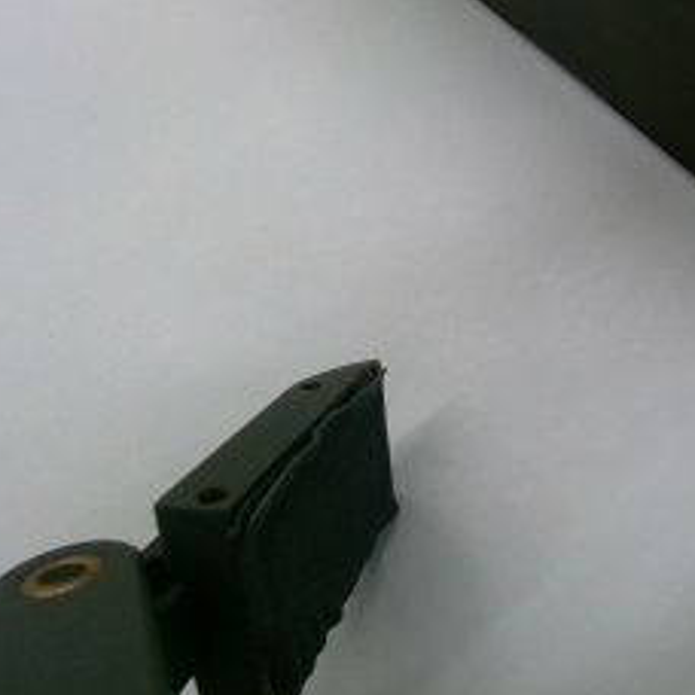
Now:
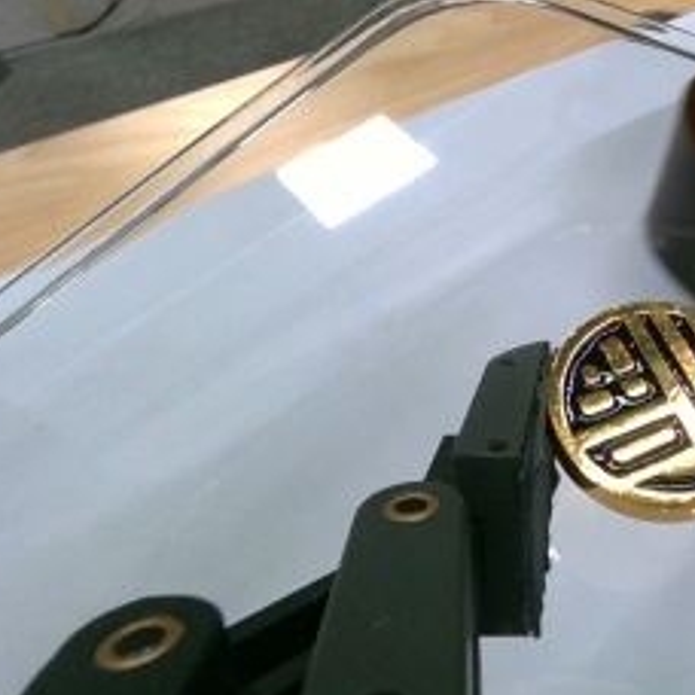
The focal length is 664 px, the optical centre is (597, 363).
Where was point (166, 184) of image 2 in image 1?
out of view
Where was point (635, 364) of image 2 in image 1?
moved
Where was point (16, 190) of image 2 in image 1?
out of view
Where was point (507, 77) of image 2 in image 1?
out of view
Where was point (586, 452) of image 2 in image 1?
moved
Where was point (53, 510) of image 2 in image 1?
out of view
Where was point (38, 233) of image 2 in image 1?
out of view
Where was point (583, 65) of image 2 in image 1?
out of view
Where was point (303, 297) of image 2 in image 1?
out of view
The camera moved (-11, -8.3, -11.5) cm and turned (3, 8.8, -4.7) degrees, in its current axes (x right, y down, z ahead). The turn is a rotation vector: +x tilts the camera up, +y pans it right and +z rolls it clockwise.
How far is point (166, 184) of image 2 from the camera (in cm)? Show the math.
Match in image 1: out of view, so can't triangulate
Depth ≈ 27.5 cm
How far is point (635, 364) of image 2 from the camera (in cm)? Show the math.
Match in image 1: it moved, so can't triangulate
Depth ≈ 9.7 cm
